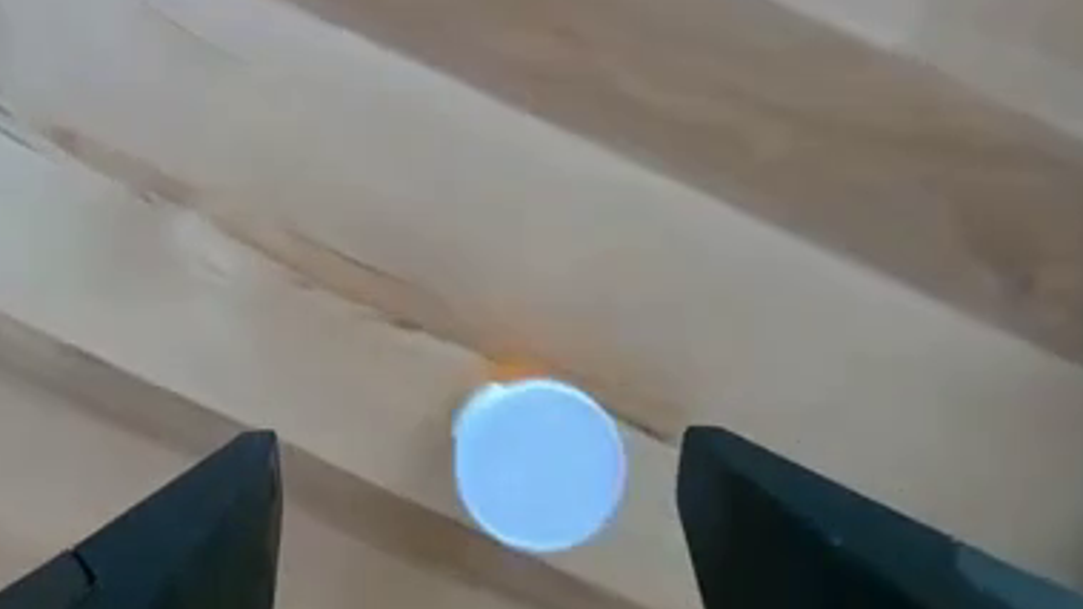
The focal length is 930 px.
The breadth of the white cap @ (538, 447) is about 3 centimeters.
